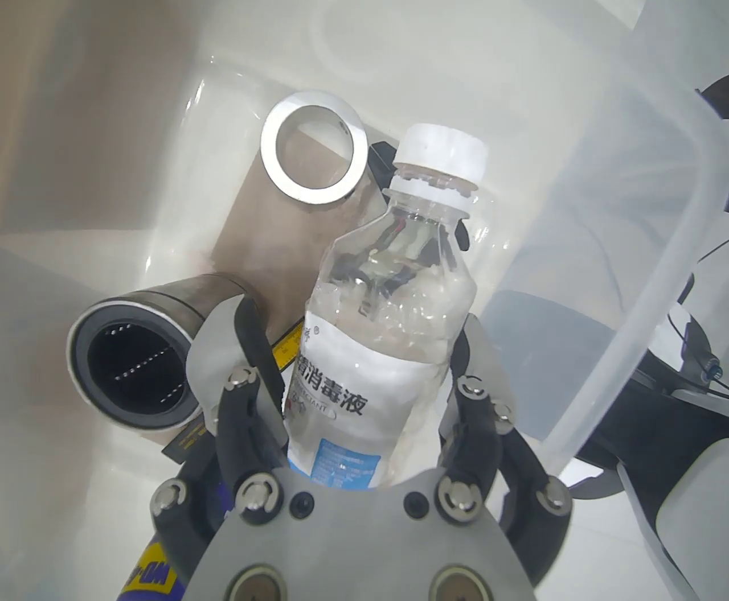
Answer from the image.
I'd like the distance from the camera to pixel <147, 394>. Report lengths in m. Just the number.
0.099

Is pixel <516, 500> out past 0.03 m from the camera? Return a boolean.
True

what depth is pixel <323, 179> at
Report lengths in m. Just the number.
0.140

